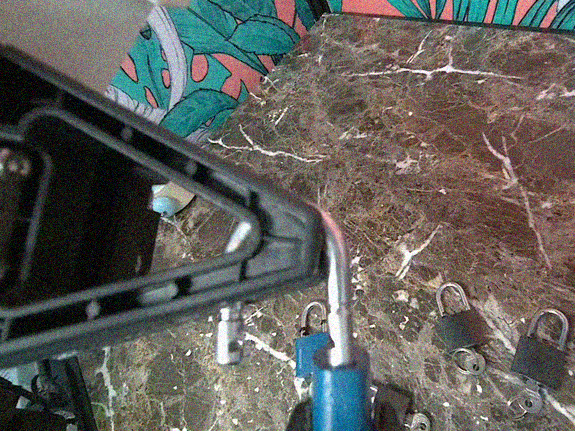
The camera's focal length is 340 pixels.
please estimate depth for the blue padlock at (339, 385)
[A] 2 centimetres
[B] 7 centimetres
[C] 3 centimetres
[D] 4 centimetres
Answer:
[B] 7 centimetres
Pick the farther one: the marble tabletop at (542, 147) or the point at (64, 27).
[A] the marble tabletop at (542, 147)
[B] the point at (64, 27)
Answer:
[A] the marble tabletop at (542, 147)
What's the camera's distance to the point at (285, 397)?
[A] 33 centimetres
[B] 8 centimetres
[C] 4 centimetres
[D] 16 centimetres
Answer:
[A] 33 centimetres
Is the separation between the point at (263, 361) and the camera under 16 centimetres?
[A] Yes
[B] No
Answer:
[B] No
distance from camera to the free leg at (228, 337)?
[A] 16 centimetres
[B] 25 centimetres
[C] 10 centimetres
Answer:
[C] 10 centimetres
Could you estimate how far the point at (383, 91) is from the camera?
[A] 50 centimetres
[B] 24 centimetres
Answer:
[A] 50 centimetres
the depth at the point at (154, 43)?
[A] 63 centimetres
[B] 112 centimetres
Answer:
[A] 63 centimetres
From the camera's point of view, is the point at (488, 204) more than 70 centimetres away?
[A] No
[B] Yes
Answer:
[A] No
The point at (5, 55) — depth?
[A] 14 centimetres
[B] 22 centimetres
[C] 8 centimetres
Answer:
[C] 8 centimetres
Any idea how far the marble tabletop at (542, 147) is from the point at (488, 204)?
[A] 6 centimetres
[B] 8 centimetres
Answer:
[B] 8 centimetres
